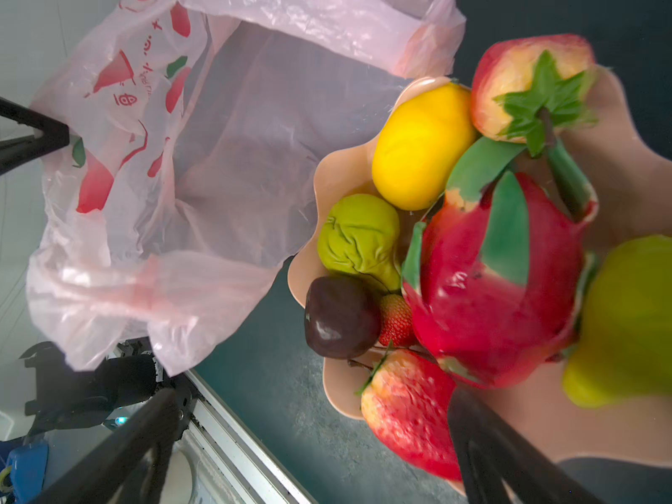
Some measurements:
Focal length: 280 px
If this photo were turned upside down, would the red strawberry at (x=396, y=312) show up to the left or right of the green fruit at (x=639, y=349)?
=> right
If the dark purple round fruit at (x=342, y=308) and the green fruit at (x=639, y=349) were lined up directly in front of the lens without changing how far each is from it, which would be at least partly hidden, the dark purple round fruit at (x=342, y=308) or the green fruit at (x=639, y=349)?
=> the dark purple round fruit
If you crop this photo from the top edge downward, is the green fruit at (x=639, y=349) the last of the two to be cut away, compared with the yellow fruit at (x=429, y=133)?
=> yes
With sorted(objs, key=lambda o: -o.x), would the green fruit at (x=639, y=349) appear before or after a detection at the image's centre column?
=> before
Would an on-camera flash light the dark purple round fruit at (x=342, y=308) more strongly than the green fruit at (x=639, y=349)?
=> no
